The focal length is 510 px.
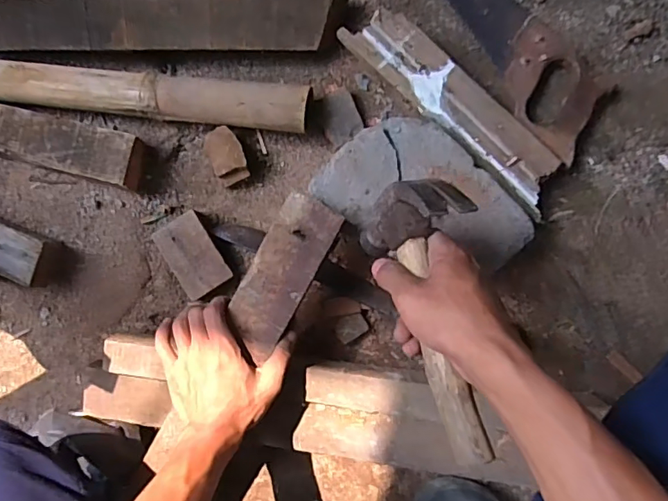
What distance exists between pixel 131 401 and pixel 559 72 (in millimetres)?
601

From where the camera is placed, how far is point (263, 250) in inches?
19.90

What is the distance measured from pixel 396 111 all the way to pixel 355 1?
5.40 inches

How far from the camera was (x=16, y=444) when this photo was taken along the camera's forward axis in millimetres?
381

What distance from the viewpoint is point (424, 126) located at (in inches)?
21.41

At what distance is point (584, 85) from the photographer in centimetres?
58.3

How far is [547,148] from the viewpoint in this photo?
1.877ft

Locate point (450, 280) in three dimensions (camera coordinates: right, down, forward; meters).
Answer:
(0.078, 0.022, 0.373)

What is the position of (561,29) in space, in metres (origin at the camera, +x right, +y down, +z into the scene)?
(0.236, -0.235, 0.614)

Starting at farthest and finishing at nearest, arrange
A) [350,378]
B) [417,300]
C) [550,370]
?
1. [550,370]
2. [350,378]
3. [417,300]

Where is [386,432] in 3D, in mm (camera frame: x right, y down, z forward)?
(54, 198, 556)

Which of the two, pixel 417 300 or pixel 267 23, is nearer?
pixel 417 300

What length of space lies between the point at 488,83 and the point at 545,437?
41.8 centimetres

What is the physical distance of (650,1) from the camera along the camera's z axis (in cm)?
61.6

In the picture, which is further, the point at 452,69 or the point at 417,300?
the point at 452,69

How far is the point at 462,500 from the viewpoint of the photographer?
0.546m

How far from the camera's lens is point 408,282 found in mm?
383

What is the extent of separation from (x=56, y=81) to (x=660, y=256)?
703 mm

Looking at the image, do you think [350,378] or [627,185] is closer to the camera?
[350,378]

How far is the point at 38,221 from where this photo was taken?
0.614 meters

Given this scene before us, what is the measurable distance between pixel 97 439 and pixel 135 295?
179 millimetres

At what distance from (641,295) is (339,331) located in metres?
0.321

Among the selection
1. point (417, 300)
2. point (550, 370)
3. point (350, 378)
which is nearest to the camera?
point (417, 300)
